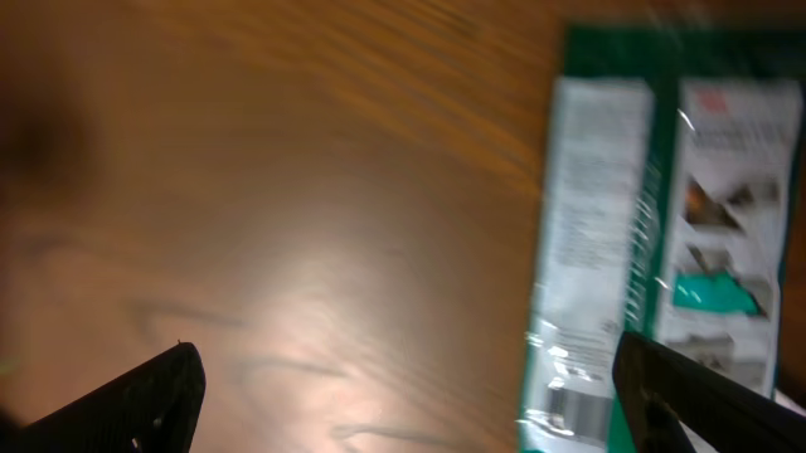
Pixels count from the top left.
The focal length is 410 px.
- How far past the fingertips, in the pointing direction, is the barcode? I need it in mm. Use a full sentence.
- Along the tool axis, the barcode sits beyond the tool tip by 113 millimeters.
- Would a 300 millimeters advance of the TCP along its approach vector fall short of the green glove package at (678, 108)? Reply YES or NO.
- NO
- I need to line up with the green glove package. How far sideways? I need it in mm. Use a full sentence.
- The off-center distance of the green glove package from the gripper centerline is 167 millimeters right.
- left shift needed to align gripper with the barcode? Reply YES or NO.
- NO
- From the end effector's own viewpoint, up or down to point at the barcode? Use a full sentence.
- Aiming the end effector at the barcode requires, in the camera image, a move down.
- How much should the hand move up or down, in its own frame, to line up with the green glove package? I need it in mm. Use a full sentence.
- From the hand camera's perspective, the green glove package is offset from the gripper centerline by 34 millimeters up.
